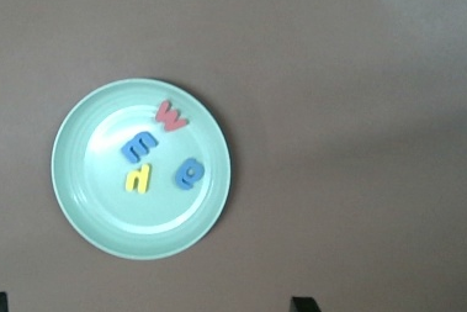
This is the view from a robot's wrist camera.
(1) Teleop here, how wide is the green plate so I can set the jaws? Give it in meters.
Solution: 0.199
